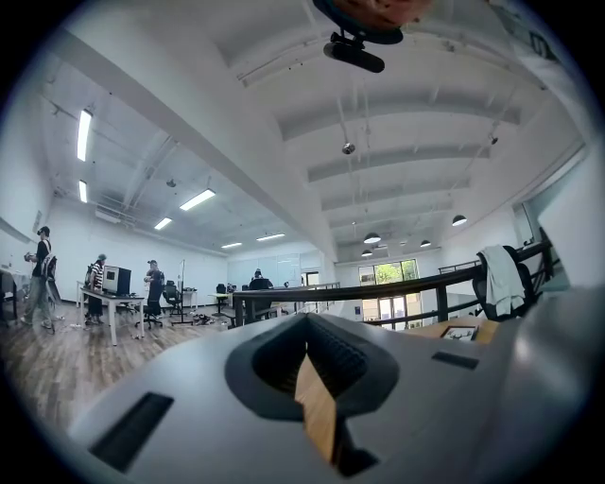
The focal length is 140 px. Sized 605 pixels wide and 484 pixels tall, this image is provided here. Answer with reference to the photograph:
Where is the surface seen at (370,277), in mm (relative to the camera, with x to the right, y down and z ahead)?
(2873, 1491, 5582)

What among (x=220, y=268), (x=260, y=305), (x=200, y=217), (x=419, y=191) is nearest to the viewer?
(x=260, y=305)

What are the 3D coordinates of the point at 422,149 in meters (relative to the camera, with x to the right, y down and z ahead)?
(2.984, -2.303, 2.535)

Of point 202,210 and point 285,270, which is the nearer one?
point 202,210

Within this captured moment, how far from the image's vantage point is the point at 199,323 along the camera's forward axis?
3.066 meters

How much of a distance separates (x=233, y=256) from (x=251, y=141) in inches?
214.86

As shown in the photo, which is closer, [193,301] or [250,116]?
[250,116]

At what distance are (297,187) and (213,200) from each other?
279.5 cm

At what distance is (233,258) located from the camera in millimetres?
5917

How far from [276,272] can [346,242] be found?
3.461 meters

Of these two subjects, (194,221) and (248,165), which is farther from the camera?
(194,221)

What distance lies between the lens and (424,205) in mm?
4558

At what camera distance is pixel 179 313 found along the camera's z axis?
3.371m

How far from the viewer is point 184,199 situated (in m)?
3.519

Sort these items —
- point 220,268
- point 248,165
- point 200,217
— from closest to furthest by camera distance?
point 248,165 → point 200,217 → point 220,268

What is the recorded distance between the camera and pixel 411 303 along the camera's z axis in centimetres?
481.6

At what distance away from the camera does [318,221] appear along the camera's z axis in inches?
162.57

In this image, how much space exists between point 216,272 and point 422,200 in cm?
871.2

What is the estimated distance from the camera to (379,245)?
19.752 feet

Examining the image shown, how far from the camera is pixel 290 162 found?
257.7 cm

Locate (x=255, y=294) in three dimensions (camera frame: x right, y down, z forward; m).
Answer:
(-0.397, 0.449, 1.149)

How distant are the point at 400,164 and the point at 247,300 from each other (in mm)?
4336

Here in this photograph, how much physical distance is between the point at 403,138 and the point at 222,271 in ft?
24.451
